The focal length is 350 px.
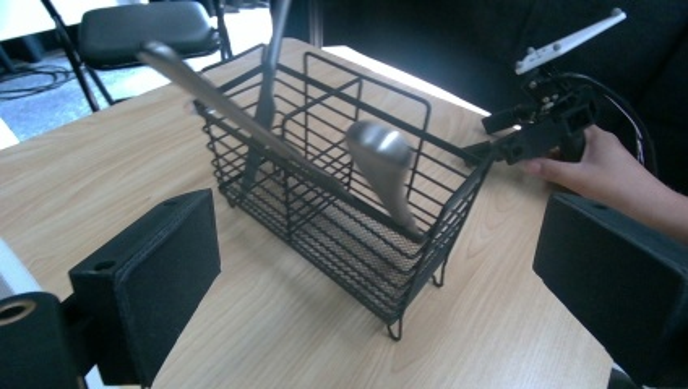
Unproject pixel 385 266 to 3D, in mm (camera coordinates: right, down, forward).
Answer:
(36, 63, 312)

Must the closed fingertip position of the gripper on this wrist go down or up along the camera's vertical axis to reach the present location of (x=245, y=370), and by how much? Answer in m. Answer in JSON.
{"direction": "down", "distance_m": 0.116}

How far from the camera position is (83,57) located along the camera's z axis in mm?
936

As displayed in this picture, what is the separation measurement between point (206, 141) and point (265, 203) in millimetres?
143

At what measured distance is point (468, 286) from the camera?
30.4 centimetres

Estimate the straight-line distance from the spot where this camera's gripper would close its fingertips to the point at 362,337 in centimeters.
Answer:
18.4

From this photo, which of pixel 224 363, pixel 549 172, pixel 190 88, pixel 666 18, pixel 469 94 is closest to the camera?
pixel 190 88

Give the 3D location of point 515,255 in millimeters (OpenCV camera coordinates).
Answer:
(161, 57, 330)

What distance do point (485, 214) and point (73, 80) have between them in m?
1.983

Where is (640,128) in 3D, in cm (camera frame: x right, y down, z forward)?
(28.7, -6.4, 33.9)

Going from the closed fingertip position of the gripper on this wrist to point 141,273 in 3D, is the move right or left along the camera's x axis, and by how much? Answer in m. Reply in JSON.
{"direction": "left", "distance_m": 0.045}

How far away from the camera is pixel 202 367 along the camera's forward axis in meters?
0.247

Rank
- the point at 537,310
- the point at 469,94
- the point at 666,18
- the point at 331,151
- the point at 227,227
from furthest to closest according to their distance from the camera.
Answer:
the point at 469,94
the point at 666,18
the point at 331,151
the point at 227,227
the point at 537,310

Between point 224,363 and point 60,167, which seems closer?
point 224,363

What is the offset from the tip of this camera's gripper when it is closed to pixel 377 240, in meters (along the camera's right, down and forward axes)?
(0.022, 0.036, 0.219)

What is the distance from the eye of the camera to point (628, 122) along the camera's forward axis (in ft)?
3.288

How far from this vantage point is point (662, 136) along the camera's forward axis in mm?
975

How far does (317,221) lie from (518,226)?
0.203 metres

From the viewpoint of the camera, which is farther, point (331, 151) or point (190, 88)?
point (331, 151)

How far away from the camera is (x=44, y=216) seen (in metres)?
0.333

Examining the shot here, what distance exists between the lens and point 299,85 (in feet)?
1.751

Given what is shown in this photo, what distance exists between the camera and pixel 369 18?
1.447m

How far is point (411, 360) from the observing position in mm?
258

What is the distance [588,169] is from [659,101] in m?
0.873

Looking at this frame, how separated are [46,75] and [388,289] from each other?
6.784ft

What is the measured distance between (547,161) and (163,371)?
39.5cm
